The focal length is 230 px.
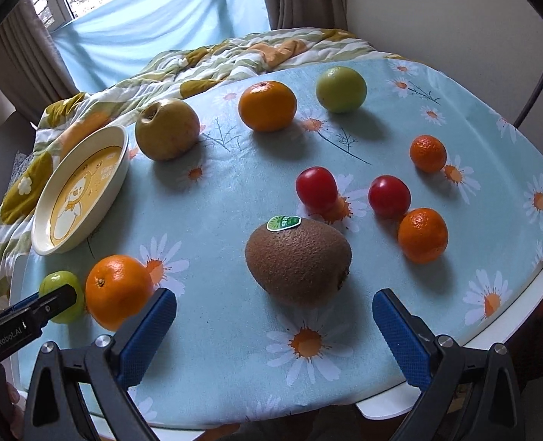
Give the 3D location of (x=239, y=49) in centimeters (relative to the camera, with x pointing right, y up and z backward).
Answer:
(-13.8, 72.9, -78.8)

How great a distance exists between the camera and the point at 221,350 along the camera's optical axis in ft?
0.442

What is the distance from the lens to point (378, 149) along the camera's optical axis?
0.653ft

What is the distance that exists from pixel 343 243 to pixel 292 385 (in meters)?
0.093

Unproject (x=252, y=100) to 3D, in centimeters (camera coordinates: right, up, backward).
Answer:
(-1.8, 11.2, -19.6)

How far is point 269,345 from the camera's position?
13.3 centimetres

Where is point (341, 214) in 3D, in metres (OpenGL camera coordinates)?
(0.054, 0.005, -0.172)

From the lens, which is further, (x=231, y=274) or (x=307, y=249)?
(x=231, y=274)

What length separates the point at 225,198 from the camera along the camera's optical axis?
196 millimetres

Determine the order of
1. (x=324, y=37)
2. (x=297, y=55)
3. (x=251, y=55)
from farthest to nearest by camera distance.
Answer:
(x=324, y=37) > (x=297, y=55) > (x=251, y=55)

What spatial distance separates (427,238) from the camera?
12.3 cm

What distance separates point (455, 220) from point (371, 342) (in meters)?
0.124

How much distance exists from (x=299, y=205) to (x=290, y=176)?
3.1 centimetres

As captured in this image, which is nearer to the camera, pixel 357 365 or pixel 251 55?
pixel 357 365

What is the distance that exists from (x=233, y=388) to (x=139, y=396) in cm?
8.2

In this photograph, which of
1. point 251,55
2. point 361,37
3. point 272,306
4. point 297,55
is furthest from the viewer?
point 361,37

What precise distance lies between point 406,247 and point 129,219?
0.243 meters

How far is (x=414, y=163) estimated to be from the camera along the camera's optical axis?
0.579 feet

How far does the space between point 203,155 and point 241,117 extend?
56 millimetres

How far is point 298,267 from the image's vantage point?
11.5cm

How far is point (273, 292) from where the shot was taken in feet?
0.408

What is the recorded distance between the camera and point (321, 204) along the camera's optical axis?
0.162 m
